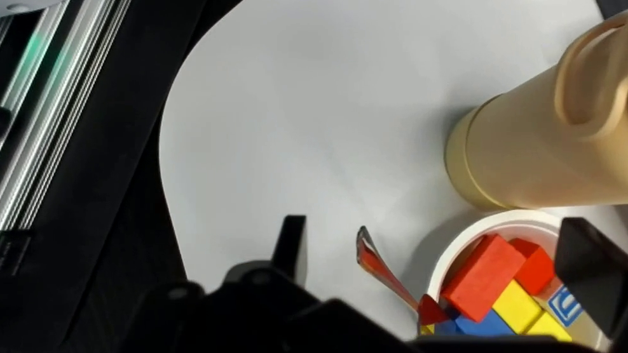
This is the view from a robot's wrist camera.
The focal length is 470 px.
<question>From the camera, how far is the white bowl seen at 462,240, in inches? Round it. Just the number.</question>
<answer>13</answer>
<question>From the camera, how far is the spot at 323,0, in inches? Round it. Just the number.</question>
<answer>16</answer>
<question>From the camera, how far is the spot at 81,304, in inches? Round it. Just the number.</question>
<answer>15</answer>
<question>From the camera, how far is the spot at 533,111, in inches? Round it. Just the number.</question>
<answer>10</answer>
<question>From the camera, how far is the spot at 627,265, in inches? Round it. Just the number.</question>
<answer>5</answer>
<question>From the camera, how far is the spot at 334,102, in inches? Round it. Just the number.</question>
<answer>16</answer>
